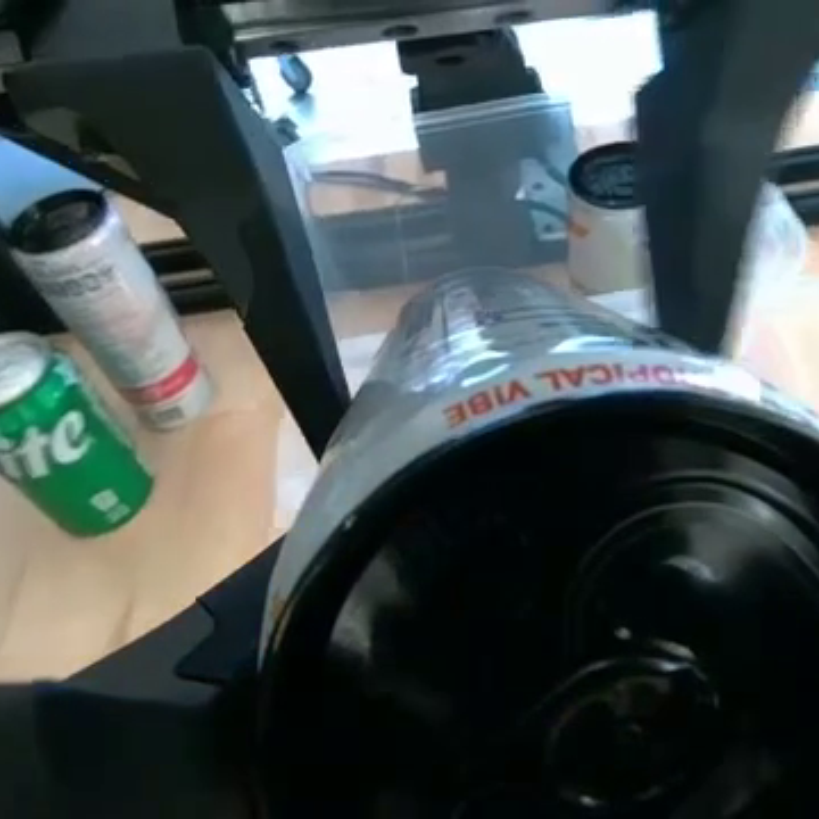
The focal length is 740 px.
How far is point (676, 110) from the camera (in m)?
0.130
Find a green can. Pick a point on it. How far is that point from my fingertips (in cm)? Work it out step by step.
Where the fingertips would meet: at (553, 538), depth: about 10.9 cm
Green can: at (30, 419), depth: about 37.0 cm
Ahead = object depth - fingertip depth = 37.0 - 10.9 = 26.1 cm
Right of the fingertips: about -23.9 cm
Down from the fingertips: about -1.5 cm
Straight-line distance = sqrt(ahead^2 + right^2 + down^2) = sqrt(26.1^2 + (-23.9)^2 + (-1.5)^2) = 35.4 cm
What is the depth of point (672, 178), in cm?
13.4
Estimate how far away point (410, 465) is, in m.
0.062
